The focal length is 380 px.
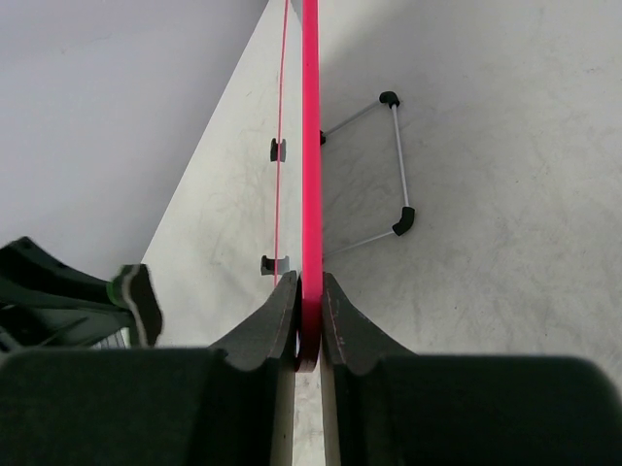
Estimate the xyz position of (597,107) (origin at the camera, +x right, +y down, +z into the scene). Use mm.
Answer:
(188, -87, 248)

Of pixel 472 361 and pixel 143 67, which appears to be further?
pixel 143 67

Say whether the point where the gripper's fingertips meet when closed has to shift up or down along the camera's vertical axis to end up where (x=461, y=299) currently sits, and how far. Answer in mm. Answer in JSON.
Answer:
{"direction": "down", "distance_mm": 27}

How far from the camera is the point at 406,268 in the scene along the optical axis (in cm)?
31.4

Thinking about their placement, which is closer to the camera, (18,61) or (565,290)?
(565,290)

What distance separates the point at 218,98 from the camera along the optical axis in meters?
0.76

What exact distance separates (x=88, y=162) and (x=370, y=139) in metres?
0.54

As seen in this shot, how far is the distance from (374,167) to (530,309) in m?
0.19

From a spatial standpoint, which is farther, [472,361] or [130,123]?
[130,123]

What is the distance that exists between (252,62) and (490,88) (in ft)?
1.50

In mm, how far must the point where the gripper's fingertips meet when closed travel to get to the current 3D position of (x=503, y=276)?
172

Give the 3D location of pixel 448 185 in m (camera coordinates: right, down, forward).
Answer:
(0.111, -0.043, 0.309)

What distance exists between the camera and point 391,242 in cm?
33.2

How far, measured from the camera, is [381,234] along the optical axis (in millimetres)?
342

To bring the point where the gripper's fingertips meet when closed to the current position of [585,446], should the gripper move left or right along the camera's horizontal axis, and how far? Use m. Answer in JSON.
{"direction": "right", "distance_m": 0.022}

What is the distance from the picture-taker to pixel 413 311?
0.30 metres

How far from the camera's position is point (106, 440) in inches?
1.14

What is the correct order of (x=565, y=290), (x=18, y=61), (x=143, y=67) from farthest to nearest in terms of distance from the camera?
(x=143, y=67) → (x=18, y=61) → (x=565, y=290)

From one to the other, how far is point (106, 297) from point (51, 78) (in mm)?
474

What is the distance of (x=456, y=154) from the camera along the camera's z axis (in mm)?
312

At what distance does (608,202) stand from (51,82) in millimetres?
738

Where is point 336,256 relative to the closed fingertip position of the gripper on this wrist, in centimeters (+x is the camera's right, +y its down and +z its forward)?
(2.6, 0.1, 22.4)

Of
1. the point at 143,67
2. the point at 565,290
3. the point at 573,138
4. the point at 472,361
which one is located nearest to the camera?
the point at 472,361

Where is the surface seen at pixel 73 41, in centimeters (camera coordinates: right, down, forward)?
(-37.7, -31.2, 59.3)

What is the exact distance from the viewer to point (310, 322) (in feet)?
0.37

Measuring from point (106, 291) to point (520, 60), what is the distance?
1.274ft

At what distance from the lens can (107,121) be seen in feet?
2.18
